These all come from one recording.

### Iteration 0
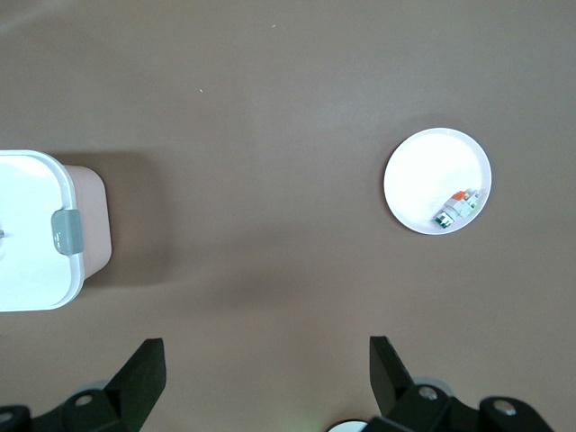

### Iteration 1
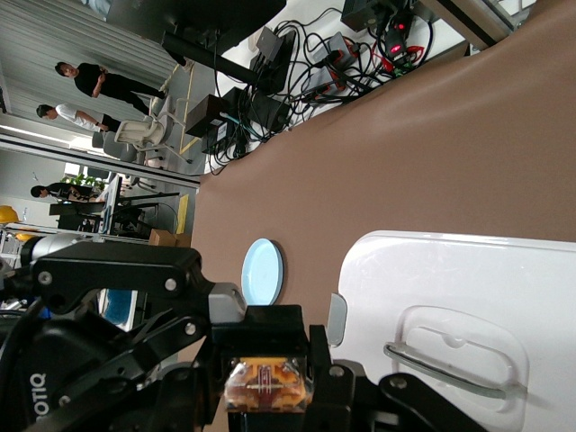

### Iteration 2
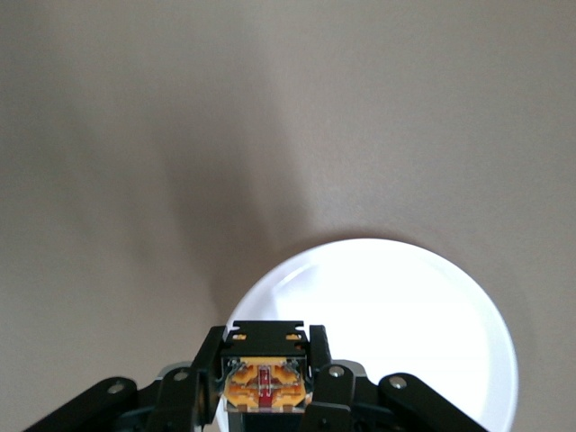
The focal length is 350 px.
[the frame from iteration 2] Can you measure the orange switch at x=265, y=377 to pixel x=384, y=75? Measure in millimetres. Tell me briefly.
Around 182 millimeters.

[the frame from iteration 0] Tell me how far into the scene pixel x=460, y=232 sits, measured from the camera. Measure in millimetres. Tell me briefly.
I'd estimate 628 millimeters.

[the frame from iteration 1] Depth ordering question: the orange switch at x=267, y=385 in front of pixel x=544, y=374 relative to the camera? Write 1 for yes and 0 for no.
1

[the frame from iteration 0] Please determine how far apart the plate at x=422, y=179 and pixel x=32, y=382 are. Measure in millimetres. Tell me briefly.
Somewhere around 870 millimeters.

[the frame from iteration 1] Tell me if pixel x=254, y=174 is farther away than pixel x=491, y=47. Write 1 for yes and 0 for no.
1

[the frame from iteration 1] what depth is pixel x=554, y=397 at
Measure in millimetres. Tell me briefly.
It's 251 millimeters away.

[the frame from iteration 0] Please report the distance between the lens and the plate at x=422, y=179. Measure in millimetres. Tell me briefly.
Close to 614 millimeters.

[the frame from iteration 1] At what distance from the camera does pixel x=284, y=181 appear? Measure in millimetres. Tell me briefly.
Somewhere near 897 millimeters.

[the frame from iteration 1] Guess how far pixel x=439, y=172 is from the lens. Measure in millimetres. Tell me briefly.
The depth is 530 millimeters.

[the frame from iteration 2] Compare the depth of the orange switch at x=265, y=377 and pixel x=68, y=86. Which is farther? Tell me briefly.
pixel x=68, y=86

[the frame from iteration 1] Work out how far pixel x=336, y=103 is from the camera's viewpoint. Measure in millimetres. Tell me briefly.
767 millimeters or so.

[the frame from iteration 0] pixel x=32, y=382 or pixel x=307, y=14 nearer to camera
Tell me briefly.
Pretty sure it's pixel x=307, y=14.

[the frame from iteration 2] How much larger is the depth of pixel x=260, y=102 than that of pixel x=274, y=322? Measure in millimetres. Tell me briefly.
50 millimeters behind.

